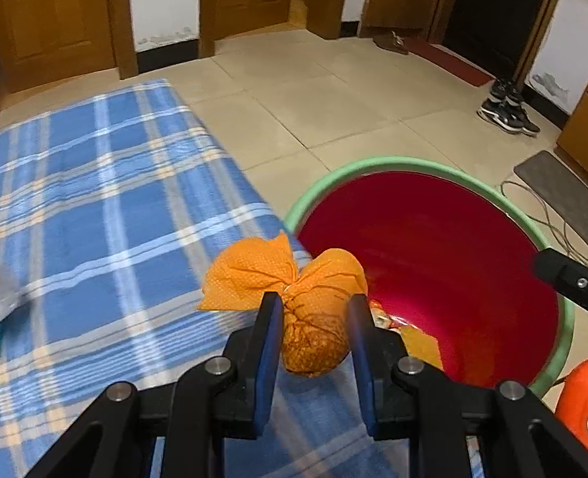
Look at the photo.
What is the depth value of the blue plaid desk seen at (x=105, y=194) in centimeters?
22 centimetres

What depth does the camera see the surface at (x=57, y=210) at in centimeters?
21 centimetres

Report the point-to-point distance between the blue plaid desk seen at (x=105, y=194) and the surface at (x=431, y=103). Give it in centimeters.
168 centimetres

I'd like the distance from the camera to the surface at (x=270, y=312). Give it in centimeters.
11 centimetres

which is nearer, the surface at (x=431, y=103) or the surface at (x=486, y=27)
The surface at (x=431, y=103)

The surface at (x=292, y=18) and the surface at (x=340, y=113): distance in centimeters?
144 centimetres

